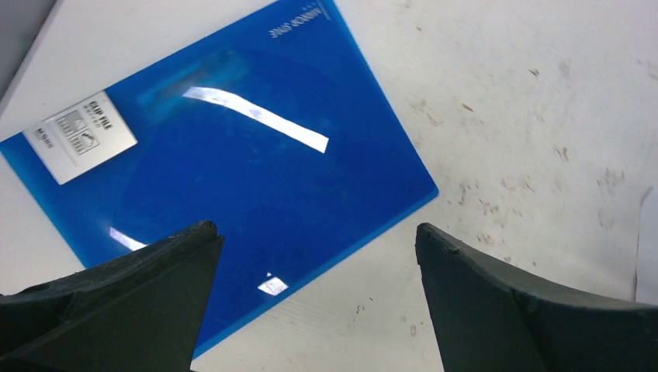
Input: which one closer to camera, the surface at [604, 322] or the small white label at [80, 137]? Reply in plain English.
Output: That's the surface at [604, 322].
Input: Could you figure out which of the surface at [133, 339] and the surface at [603, 46] is farther away? Reply in plain English.
Output: the surface at [603, 46]
Input: How far does the camera sit from the surface at [256, 191]? Reply in plain English.
Output: I'd estimate 32.0 centimeters.
Input: What's the camera depth reading for the surface at [275, 230]? Reply in plain English.
Output: Depth: 32.3 centimeters.
Input: Tell me the distance from the viewpoint to the surface at [136, 194]. Reply in plain English.
Output: The surface at [136, 194] sits about 30.1 centimeters away.
Input: Estimate the camera's range to the surface at [484, 201]. Reply in plain English.
Output: Approximately 35.7 centimeters.
